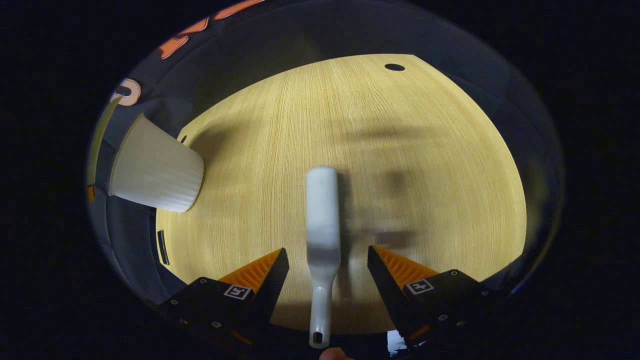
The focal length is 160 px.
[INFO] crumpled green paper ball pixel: Not in view
